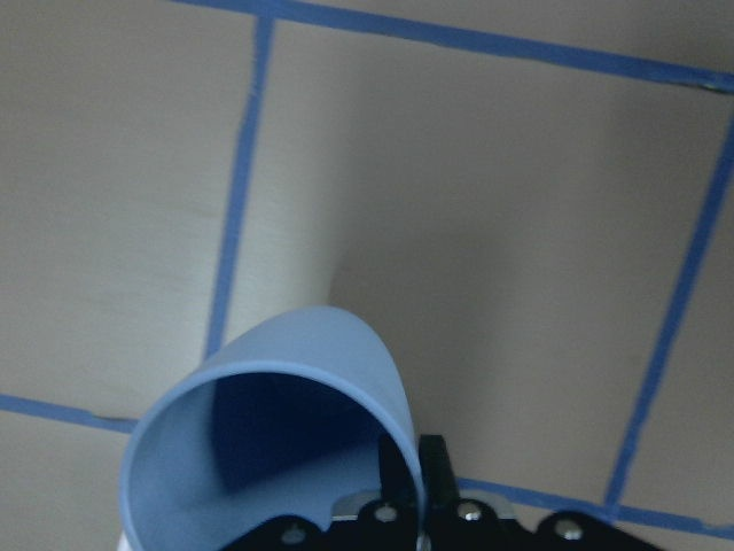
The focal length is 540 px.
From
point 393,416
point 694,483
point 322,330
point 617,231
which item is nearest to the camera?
point 393,416

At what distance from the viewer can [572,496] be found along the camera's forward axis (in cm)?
33.2

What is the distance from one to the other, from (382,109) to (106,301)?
0.641 ft

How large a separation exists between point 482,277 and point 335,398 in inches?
4.21

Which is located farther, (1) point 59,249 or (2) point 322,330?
(1) point 59,249

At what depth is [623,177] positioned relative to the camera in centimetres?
29.0

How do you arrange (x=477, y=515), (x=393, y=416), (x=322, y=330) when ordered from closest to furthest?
(x=477, y=515)
(x=393, y=416)
(x=322, y=330)

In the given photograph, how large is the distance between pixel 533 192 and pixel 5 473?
37.1 centimetres

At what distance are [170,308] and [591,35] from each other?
275 mm

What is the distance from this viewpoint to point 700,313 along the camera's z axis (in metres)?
0.305

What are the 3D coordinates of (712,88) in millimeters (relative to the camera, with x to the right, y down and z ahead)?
(176, -97, 279)

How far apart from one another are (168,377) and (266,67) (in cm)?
19.0

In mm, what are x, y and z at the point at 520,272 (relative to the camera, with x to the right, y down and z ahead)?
(81, -1, 303)

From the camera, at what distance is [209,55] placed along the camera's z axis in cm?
28.5

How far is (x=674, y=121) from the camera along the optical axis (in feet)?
0.929

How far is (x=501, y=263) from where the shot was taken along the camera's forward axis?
11.92 inches

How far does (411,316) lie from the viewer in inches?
12.26

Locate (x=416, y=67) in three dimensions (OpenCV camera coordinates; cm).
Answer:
(2.1, -10.9, 28.2)

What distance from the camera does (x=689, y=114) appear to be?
282 millimetres

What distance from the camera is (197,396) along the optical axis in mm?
191

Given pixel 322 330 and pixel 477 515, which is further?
pixel 322 330

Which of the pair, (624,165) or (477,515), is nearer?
(477,515)

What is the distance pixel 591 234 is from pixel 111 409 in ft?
0.995
